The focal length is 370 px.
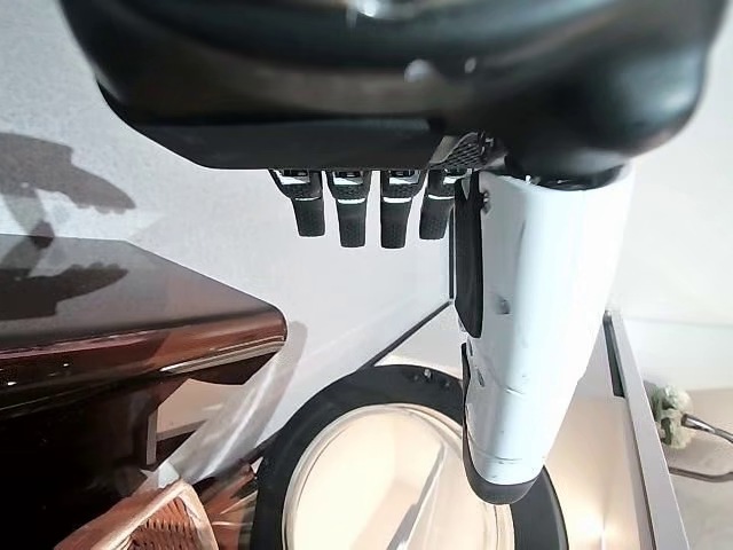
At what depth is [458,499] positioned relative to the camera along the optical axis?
463mm

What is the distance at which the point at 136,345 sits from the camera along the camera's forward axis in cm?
27.5

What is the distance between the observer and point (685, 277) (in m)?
1.281

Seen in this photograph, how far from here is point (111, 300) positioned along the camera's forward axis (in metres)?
0.320

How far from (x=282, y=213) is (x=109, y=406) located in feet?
2.008

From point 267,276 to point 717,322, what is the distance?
4.935 ft

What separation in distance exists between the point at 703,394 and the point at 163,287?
1.698 metres

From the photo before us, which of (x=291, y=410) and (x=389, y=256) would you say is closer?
(x=291, y=410)

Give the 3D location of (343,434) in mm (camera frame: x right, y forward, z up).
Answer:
(-53, 555, -248)

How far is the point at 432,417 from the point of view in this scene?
1.678 ft

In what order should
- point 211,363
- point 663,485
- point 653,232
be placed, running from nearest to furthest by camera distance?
point 211,363, point 663,485, point 653,232

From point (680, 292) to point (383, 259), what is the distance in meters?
1.056

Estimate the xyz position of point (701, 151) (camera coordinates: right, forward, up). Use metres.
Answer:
(1.006, 1.147, 0.367)

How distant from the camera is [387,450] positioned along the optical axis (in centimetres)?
55.3

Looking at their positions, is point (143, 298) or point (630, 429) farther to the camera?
point (630, 429)

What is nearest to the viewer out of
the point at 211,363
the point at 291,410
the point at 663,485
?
the point at 211,363

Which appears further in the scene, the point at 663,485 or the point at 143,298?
the point at 663,485

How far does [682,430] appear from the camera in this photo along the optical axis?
3.905ft

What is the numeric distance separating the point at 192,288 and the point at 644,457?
0.810 metres

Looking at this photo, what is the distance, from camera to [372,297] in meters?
1.214

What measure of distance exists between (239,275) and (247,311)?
41.7cm

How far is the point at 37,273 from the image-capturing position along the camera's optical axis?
354 millimetres

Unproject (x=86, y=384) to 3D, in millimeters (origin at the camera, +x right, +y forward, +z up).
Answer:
(-198, 250, -78)
